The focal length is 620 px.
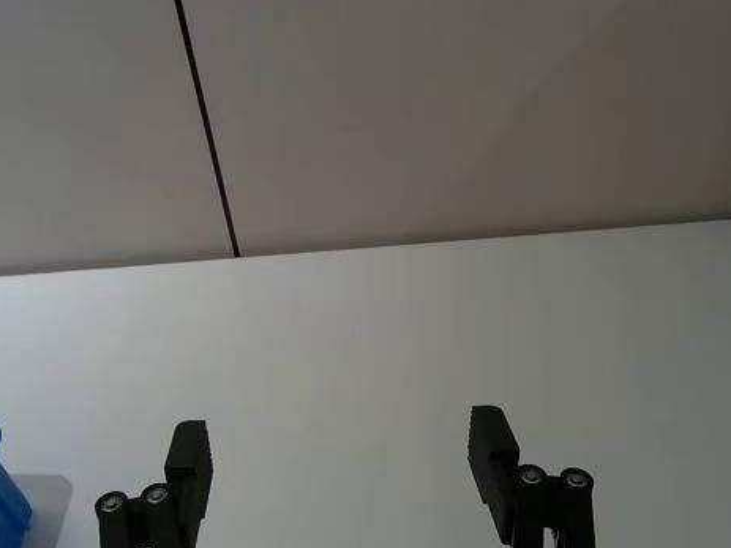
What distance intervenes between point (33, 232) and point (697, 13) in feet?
1.64

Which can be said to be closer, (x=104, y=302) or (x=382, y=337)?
(x=382, y=337)

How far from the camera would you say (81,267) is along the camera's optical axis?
1.668 feet

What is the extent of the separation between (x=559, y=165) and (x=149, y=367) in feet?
1.07

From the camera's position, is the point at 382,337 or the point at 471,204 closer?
the point at 382,337

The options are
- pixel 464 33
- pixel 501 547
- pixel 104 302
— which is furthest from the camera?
pixel 104 302

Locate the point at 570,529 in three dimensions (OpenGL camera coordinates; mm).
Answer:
(46, -57, -142)

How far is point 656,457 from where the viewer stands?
1.153 ft

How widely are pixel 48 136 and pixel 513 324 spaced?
356 millimetres

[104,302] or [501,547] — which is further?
[104,302]

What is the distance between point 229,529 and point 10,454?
0.502ft

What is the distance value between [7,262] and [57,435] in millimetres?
201

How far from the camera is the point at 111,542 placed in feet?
0.44

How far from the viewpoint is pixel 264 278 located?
0.48 m

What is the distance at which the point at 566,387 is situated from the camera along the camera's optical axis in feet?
1.28

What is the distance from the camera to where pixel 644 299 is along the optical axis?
44.4 centimetres

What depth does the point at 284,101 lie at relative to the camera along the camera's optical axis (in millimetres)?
426

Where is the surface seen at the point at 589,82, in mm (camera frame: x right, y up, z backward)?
(150, 128, -428)

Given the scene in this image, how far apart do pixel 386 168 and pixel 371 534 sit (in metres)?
0.26

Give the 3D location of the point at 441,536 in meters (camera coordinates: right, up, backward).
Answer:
(0.039, -0.135, -0.321)

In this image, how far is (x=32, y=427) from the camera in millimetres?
380

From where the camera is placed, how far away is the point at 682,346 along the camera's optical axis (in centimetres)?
41.1

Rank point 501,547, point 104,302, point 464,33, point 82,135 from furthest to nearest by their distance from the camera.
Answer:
point 104,302, point 82,135, point 464,33, point 501,547
